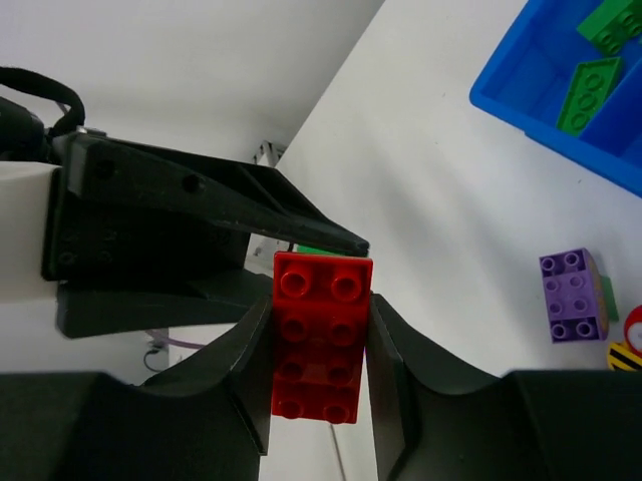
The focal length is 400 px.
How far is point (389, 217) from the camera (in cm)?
49.0
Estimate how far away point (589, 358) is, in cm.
28.4
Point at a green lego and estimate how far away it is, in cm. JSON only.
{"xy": [594, 82], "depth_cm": 31.3}
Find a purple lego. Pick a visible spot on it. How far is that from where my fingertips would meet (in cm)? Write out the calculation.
Where the fingertips would meet: at (320, 302), depth ~ 14.9 cm
Purple lego: at (572, 280), depth ~ 27.0 cm
Forward = object depth - fingertip depth = 27.0 - 14.9 = 12.1 cm
Right of the fingertips ~ 17.1 cm
Down from the fingertips ~ 0.2 cm
Distance = sqrt(forward**2 + right**2 + down**2) = sqrt(12.1**2 + 17.1**2 + 0.2**2) = 20.9 cm
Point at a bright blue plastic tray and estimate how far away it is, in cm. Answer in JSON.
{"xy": [520, 87], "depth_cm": 32.5}
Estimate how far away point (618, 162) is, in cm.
22.0
